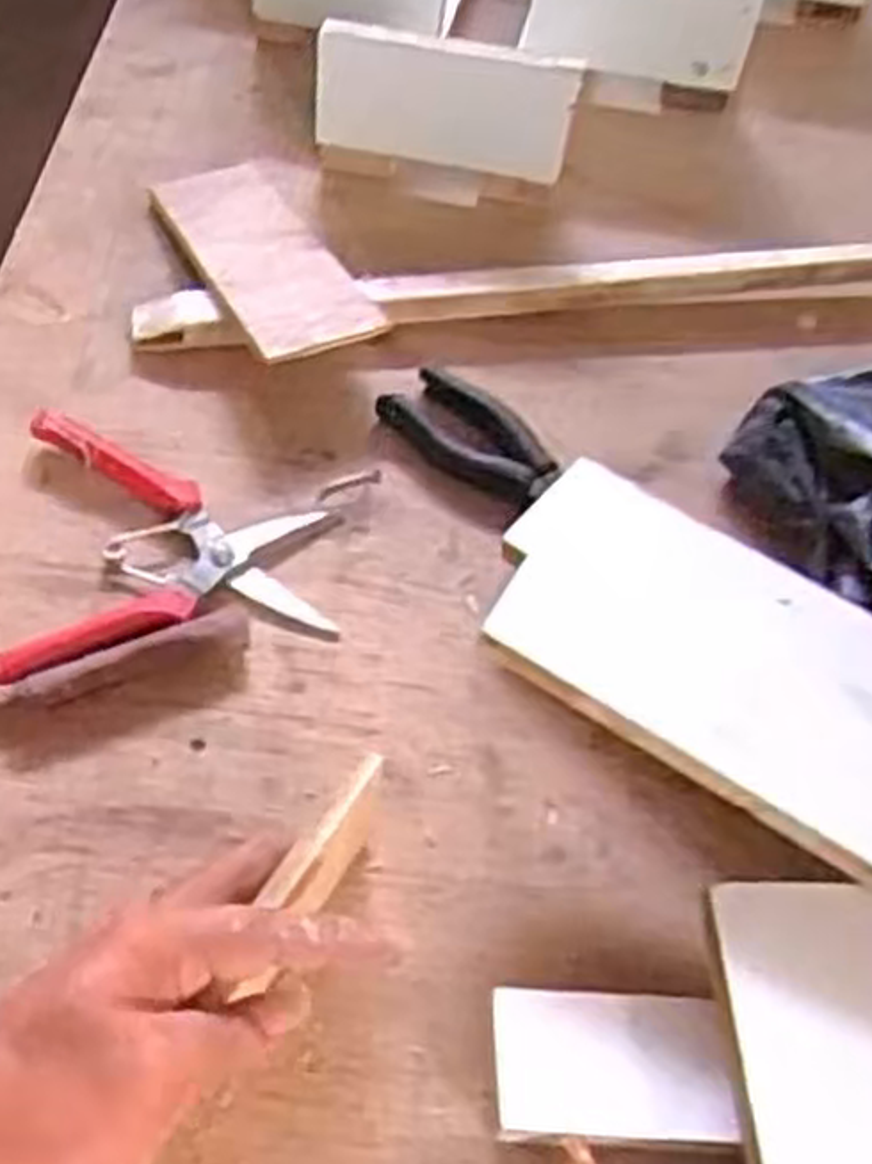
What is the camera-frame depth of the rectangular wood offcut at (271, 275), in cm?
73.5
